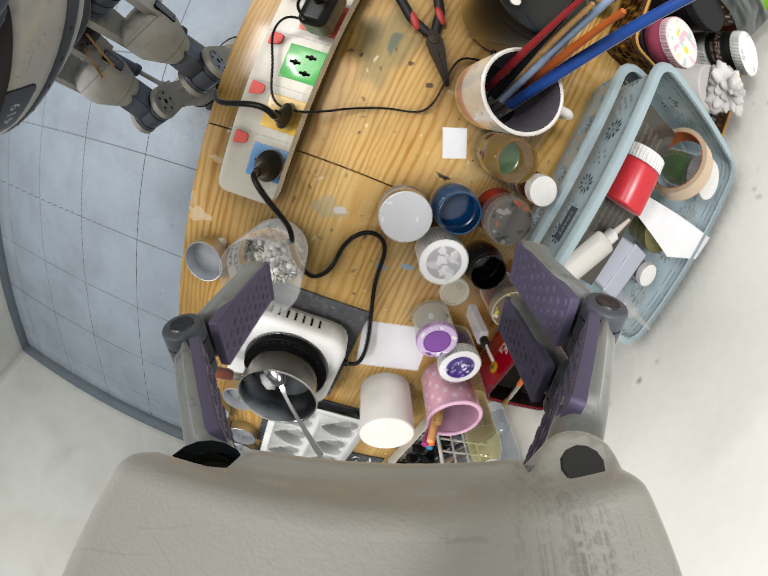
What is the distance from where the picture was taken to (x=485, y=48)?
0.28 meters

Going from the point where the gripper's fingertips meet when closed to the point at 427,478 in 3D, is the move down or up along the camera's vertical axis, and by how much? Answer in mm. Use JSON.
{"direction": "down", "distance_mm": 25}

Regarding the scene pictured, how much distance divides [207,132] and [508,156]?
0.35 metres

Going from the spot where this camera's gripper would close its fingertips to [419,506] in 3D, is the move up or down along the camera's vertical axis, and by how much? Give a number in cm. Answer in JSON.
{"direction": "down", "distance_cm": 2.4}

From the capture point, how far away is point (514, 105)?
26.5 centimetres

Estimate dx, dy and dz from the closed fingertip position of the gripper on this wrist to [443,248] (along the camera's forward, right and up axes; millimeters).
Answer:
(220, 63, 45)

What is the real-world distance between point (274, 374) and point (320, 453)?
122 millimetres

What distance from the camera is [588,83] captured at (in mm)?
290

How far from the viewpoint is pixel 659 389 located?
287mm

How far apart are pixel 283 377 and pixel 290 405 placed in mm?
38

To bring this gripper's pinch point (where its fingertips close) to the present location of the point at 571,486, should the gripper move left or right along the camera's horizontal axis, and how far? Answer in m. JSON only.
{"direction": "right", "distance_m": 0.023}

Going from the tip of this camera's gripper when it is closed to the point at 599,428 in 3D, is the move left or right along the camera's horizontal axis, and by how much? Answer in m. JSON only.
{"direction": "right", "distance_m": 0.038}

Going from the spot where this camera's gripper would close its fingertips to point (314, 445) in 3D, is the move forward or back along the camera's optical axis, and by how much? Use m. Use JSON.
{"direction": "forward", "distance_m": 0.257}

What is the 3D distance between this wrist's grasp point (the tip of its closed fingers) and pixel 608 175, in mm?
249

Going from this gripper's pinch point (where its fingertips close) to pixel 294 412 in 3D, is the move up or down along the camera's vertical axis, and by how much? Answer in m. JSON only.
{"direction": "down", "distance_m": 0.159}

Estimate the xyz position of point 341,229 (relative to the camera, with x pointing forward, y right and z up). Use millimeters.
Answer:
(385, -51, 71)

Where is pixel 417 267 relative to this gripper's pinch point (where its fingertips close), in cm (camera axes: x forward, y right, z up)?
(28.4, 4.1, 2.8)

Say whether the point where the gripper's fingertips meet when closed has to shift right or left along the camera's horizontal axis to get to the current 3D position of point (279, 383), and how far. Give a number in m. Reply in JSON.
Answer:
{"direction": "left", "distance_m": 0.138}

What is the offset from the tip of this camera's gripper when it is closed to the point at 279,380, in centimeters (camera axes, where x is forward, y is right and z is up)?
(26.4, -13.8, -11.8)

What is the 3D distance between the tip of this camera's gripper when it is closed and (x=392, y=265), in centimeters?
28.3
